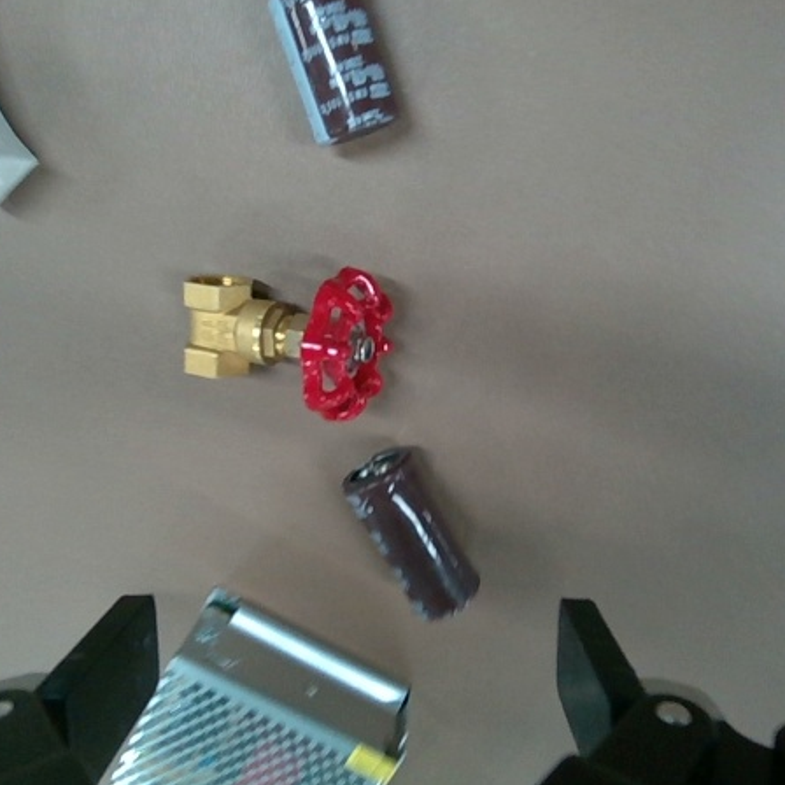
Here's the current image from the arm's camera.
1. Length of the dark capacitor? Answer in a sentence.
The span of the dark capacitor along its longest direction is 0.066 meters.
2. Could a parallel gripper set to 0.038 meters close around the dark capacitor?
yes
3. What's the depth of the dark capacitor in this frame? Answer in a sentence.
The camera depth at the dark capacitor is 0.252 meters.
